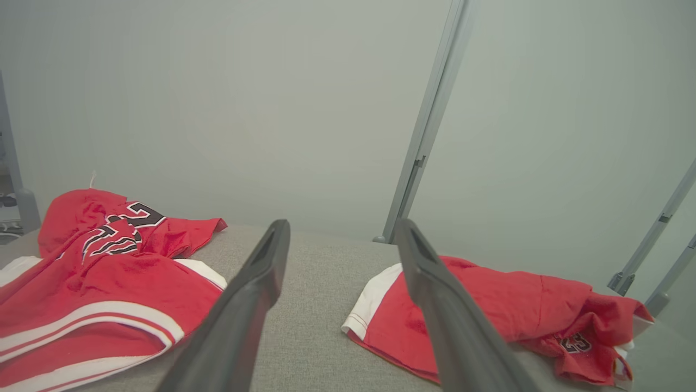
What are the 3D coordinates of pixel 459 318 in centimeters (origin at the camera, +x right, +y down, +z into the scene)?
(2.7, 3.1, 6.2)

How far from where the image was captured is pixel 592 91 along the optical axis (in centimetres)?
71.8

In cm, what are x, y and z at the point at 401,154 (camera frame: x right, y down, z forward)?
(15.2, -8.9, 73.2)

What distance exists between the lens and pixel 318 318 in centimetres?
27.8

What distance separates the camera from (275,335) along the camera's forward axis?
249 mm

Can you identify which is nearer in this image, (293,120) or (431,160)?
(293,120)

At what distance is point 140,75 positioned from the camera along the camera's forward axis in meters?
0.573

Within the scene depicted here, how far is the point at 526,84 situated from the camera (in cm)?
70.1

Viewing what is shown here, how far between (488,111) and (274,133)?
566 mm

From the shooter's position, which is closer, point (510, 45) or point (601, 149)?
point (510, 45)

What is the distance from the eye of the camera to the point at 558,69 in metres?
0.691

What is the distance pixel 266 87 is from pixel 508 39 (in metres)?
0.609

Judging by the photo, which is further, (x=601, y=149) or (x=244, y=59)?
(x=601, y=149)

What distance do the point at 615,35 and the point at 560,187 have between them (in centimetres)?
43.3

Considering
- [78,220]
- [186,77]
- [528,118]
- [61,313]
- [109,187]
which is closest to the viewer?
[61,313]

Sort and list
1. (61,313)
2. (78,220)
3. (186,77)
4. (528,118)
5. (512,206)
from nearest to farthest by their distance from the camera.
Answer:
(61,313)
(78,220)
(186,77)
(528,118)
(512,206)

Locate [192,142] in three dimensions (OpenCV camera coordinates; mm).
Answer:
(-365, -108, 641)

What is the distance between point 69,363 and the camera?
0.604ft

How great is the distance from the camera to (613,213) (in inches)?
34.25

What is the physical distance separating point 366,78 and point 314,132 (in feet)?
0.591

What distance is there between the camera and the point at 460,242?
0.868 meters

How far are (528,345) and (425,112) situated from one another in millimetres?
554

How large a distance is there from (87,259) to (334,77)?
0.556 m
